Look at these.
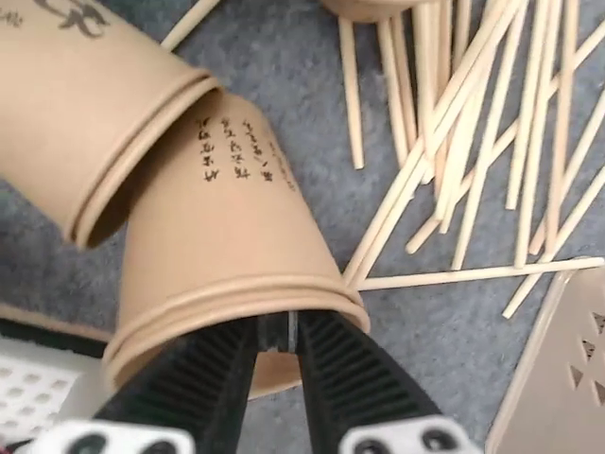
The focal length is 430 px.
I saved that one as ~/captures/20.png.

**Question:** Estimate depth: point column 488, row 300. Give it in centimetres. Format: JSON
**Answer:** {"result_cm": 24.4}

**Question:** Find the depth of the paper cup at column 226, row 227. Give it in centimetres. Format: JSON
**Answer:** {"result_cm": 11.3}

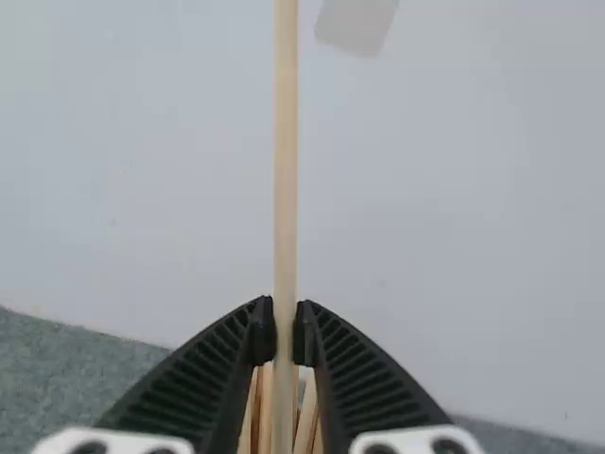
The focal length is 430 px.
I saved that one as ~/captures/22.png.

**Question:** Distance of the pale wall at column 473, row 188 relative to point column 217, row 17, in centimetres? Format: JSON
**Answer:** {"result_cm": 25.3}

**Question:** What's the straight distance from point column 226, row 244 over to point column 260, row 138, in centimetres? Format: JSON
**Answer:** {"result_cm": 10.5}

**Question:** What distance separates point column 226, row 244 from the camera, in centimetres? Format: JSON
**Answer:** {"result_cm": 40.1}

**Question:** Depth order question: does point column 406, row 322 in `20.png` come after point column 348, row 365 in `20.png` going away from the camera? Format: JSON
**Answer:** {"result": true}

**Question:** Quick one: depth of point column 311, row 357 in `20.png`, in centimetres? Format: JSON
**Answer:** {"result_cm": 10.0}

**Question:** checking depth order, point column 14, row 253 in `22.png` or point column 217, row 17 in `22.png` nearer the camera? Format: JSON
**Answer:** {"result": "point column 217, row 17 in `22.png`"}

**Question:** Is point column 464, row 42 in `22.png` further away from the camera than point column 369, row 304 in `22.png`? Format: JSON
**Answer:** {"result": false}

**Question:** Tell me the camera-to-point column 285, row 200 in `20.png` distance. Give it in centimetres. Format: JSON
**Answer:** {"result_cm": 12.9}

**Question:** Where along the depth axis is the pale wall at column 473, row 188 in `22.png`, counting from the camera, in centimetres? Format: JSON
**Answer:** {"result_cm": 36.9}

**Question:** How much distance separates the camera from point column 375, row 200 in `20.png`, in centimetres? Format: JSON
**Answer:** {"result_cm": 21.3}

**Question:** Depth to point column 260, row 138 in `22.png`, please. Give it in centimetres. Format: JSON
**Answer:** {"result_cm": 36.5}

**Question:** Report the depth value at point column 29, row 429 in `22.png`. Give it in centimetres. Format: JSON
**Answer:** {"result_cm": 32.2}

